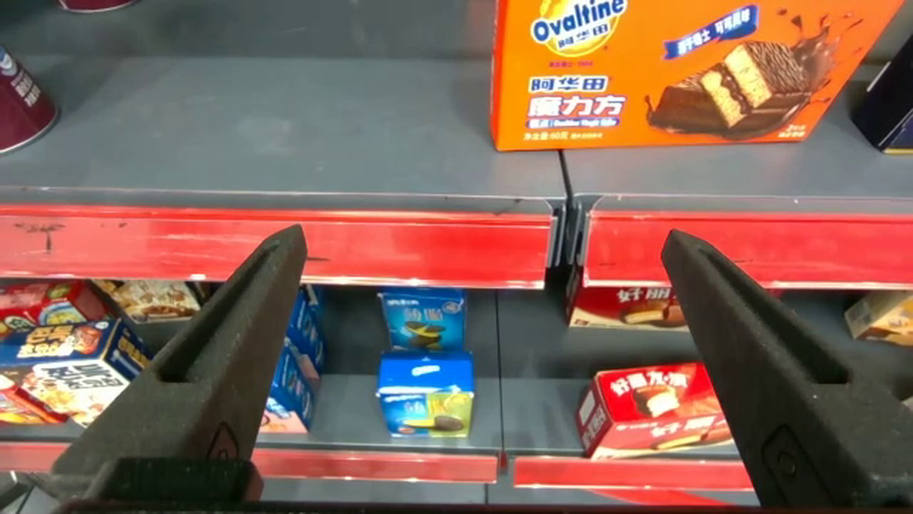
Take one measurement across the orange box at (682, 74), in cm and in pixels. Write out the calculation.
Physical size ≈ 17.6 cm
Edge pixels: (494, 74), (850, 74)
Size in the image = 850 − 494 = 356 px
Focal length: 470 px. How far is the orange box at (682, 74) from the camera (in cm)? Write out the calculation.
Depth = focal length × physical size ÷ size in the image = 470 × 17.6 ÷ 356 = 23.2 cm
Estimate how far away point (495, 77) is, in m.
0.231
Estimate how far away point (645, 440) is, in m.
0.501
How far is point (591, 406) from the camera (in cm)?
51.7
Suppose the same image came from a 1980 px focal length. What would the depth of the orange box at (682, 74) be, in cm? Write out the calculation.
Depth = focal length × physical size ÷ size in the image = 1980 × 17.6 ÷ 356 = 97.9 cm
